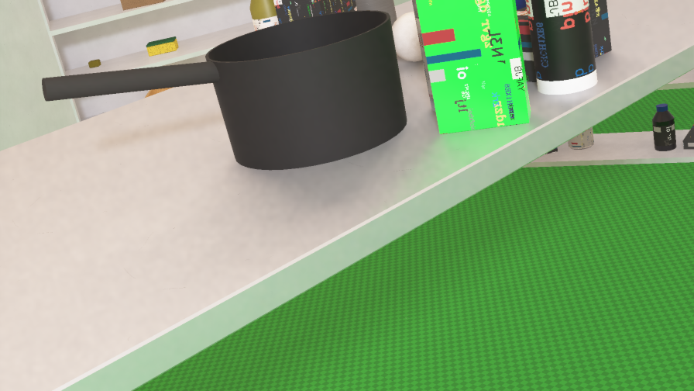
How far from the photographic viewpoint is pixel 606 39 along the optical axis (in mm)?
1070

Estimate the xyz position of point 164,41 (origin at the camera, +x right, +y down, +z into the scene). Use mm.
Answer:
(-561, -473, 2779)

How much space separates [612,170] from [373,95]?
5.666 feet

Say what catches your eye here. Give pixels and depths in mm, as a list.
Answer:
- pot [285, 91]: 880 mm

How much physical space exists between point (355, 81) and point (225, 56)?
0.189m

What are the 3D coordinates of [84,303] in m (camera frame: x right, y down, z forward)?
(-0.205, 0.084, 0.706)

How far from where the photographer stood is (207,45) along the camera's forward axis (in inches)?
108.88

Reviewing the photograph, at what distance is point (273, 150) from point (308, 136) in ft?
0.135

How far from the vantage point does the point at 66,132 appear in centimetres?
128.3

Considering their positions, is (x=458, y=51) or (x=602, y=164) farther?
(x=602, y=164)

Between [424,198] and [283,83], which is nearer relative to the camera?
[424,198]

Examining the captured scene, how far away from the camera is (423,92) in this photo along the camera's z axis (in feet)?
3.546

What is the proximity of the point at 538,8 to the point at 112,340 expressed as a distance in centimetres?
55.5

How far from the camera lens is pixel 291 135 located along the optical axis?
897 mm

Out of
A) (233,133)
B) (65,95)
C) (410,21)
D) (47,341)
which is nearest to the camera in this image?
(47,341)

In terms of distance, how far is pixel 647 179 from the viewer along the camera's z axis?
2377 mm

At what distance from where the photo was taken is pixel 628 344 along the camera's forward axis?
1685 mm

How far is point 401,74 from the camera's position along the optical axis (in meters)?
1.186
